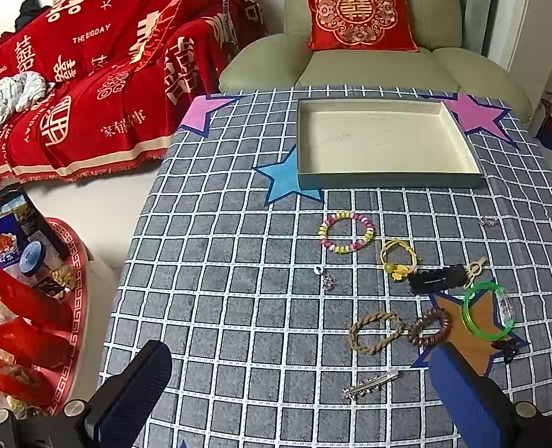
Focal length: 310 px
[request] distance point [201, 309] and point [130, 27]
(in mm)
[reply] 1632 millimeters.
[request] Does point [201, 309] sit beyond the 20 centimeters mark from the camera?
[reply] Yes.
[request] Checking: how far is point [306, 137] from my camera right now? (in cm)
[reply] 52.4 centimeters.
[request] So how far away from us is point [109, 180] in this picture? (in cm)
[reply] 143.7 centimeters.
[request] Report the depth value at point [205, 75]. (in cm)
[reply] 97.8 centimeters.
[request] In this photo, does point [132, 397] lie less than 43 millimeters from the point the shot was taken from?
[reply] No.
